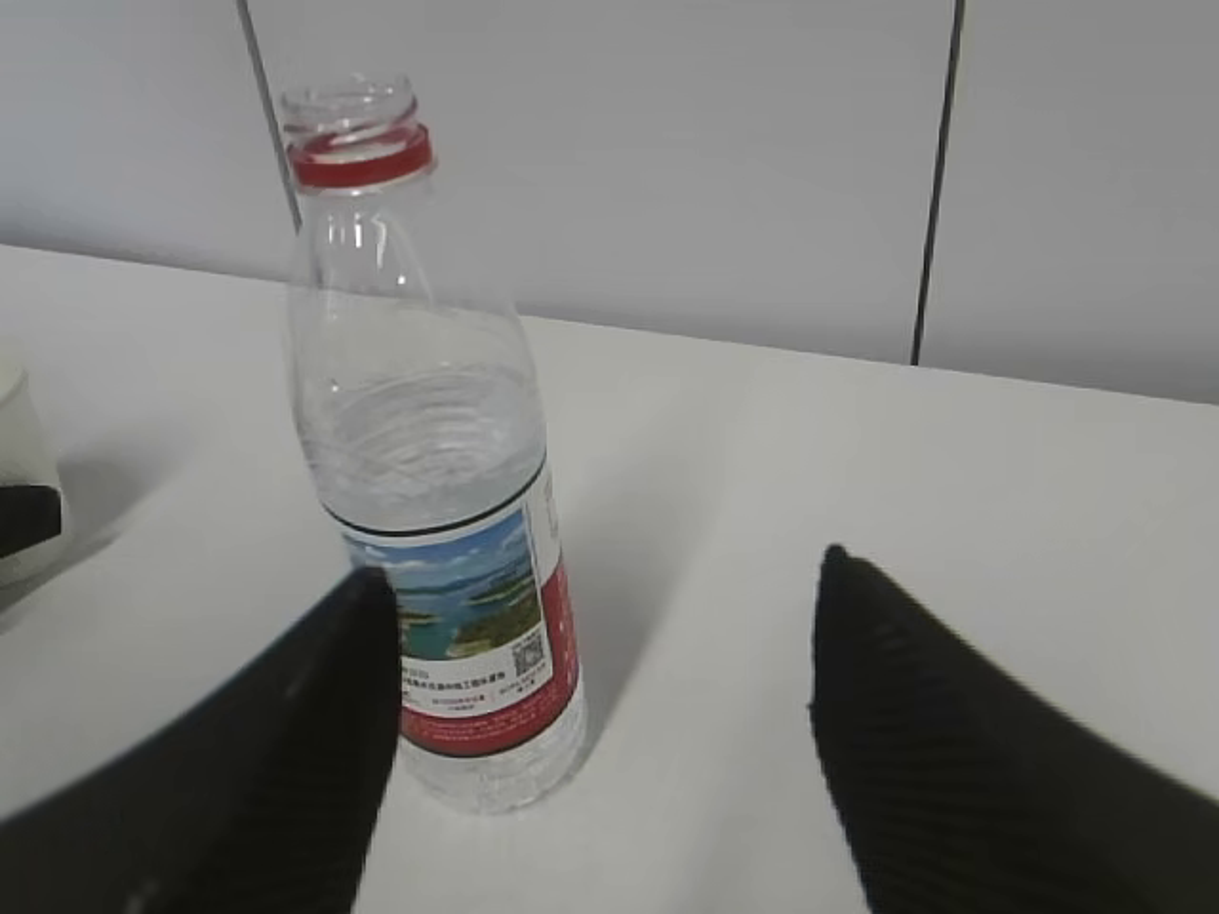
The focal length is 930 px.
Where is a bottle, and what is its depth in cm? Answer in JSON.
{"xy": [444, 516], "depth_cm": 22.6}
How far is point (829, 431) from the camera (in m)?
0.450
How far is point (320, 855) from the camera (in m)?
0.087
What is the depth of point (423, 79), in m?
0.517
